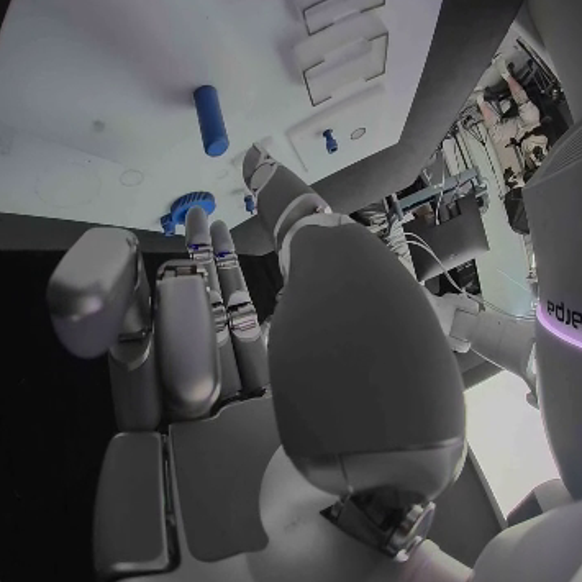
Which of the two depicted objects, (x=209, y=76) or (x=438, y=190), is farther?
(x=438, y=190)

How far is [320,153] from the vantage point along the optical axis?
0.860 feet

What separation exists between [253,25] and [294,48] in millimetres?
36

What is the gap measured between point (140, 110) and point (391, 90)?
0.784 feet

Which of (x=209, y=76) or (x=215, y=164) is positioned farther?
(x=215, y=164)

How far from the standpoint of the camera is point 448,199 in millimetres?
1251

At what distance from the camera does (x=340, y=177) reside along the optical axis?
391mm

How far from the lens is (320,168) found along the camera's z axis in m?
0.307

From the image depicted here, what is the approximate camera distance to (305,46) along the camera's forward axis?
0.360 feet

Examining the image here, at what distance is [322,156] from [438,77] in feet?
0.575

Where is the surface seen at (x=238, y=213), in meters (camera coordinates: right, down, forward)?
(-0.089, -0.105, 0.359)

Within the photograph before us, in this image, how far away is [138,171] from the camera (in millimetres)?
161

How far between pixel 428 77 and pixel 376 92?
0.274ft

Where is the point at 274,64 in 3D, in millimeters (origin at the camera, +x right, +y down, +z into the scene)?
(-10, -129, 124)

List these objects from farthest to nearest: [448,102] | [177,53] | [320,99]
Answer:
[448,102]
[320,99]
[177,53]

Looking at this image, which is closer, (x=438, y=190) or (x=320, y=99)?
(x=320, y=99)

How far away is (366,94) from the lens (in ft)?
0.584

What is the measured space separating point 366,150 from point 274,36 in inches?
9.54

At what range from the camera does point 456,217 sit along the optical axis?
123.1 cm

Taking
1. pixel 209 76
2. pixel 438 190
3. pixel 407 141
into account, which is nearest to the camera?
pixel 209 76

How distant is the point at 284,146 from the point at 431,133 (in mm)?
308

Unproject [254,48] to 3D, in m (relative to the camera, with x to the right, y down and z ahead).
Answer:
(-0.022, -0.125, 0.106)

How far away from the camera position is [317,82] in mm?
130
